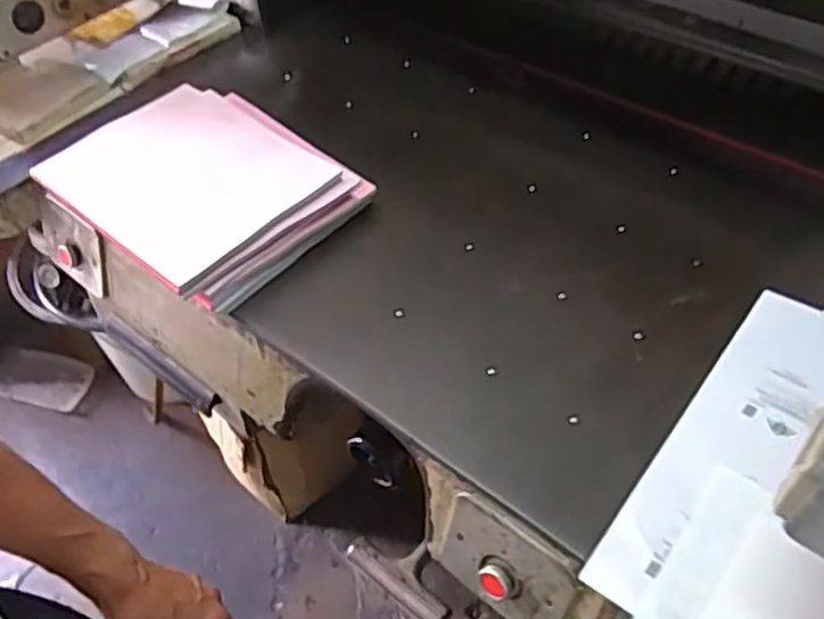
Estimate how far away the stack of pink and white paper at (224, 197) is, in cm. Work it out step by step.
Edges: (31, 171), (375, 190)
Real size ~ 38.7 cm
Size in the image = sqrt((375 - 31)**2 + (190 - 171)**2) = 345 px
Focal length ~ 730 px
Depth = focal length * real size / size in the image = 730 * 38.7 / 345 = 81.9 cm
